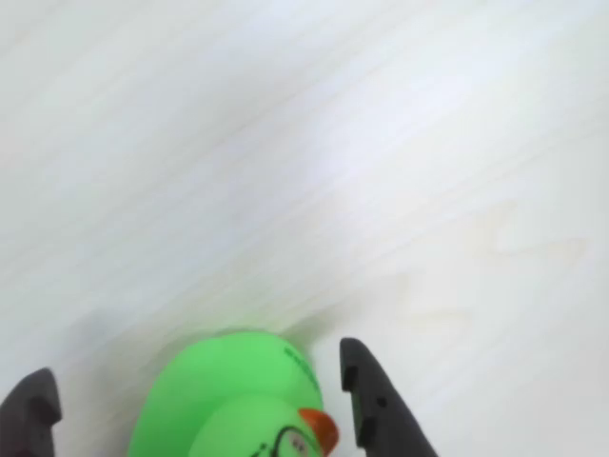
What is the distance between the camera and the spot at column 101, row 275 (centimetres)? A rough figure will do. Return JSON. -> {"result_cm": 14}
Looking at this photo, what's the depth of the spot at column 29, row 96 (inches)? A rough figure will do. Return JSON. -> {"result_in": 6}
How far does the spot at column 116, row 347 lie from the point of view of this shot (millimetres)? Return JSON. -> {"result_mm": 137}
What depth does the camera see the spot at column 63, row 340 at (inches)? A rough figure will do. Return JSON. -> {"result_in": 5}
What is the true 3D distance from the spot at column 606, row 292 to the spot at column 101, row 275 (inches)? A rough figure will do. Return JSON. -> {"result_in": 9}
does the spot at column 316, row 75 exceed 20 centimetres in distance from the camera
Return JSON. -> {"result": false}
